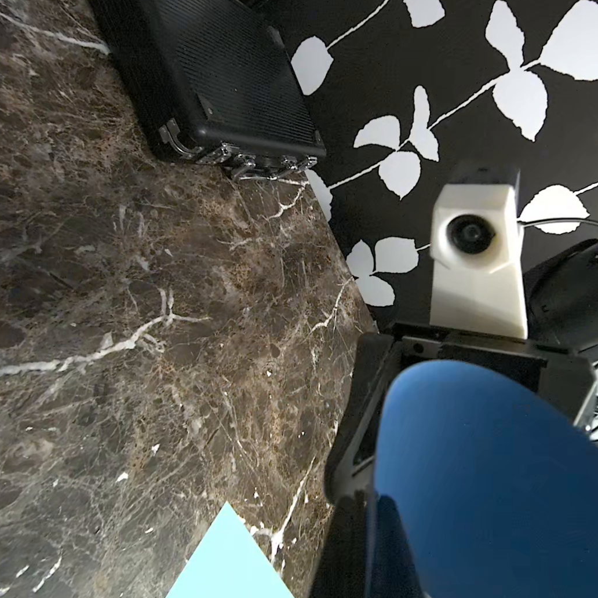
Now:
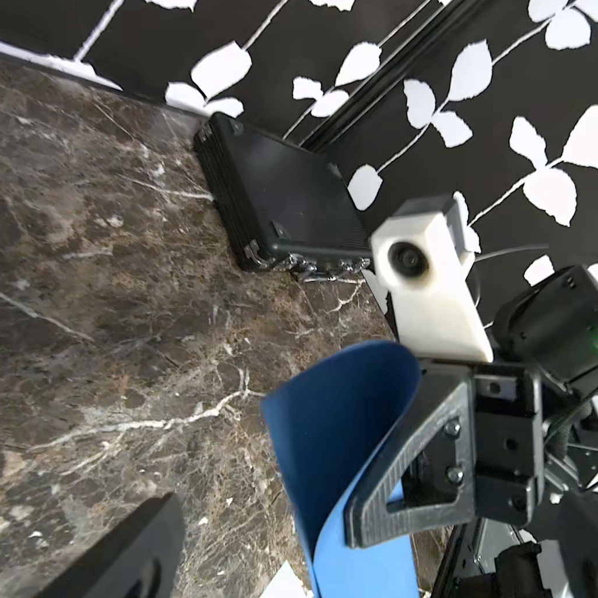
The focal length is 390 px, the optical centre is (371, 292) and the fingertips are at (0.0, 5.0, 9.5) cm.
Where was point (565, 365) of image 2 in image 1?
[580, 338]
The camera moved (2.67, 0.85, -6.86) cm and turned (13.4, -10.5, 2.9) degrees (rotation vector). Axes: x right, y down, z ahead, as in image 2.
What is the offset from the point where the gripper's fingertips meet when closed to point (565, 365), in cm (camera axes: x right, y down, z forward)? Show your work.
In image 1: (580, 338)
Lens distortion: small
With the camera's turn undone = (580, 338) rotated by (-13.4, 10.5, -2.9) degrees = (705, 433)
Disparity in x = 705 − 565 = 140 px
Pixels from centre = 705 − 371 = 334 px
Depth = (focal length × move right − pixels from centre × move ahead) / disparity = (390 × 2.67 − 334 × (-6.86)) / 140 = (1041.3 − (-2291.24)) / 140 = 3332.54 / 140 = 23.8 cm
Right of the camera ≈ 11.9 cm
Down from the camera ≈ 4.2 cm
Offset = (right, down, depth) − fingertips = (11.9, 4.2, 23.8) − (0.0, 5.0, 9.5) = (11.9, -0.8, 14.3) cm
Would the fingertips close on that exact spot? no
